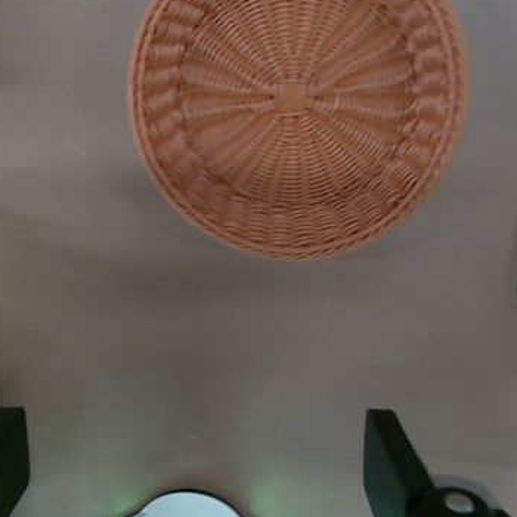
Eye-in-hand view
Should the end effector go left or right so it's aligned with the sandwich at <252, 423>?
There isn't a sandwich in this view.
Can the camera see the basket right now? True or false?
true
